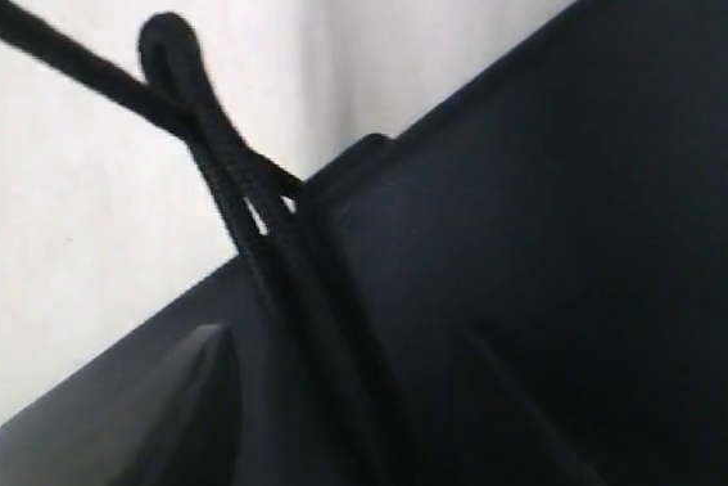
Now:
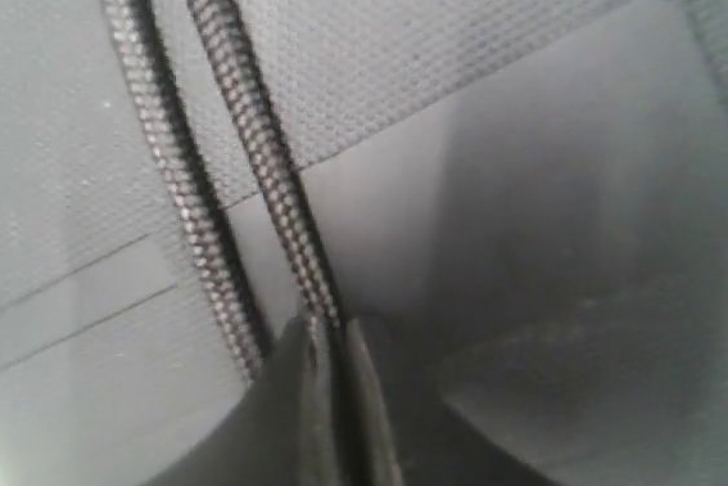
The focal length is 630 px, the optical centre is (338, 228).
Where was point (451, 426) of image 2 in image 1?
on the gripper
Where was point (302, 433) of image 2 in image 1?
on the gripper
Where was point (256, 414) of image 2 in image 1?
on the gripper
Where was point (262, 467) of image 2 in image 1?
on the gripper
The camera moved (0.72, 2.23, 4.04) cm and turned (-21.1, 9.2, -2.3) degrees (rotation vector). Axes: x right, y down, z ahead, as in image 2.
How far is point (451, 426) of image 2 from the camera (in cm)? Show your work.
In image 1: it moves with the camera, so can't triangulate
Estimated depth ≈ 7.8 cm
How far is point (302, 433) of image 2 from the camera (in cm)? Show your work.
In image 1: it moves with the camera, so can't triangulate
Estimated depth ≈ 7.6 cm
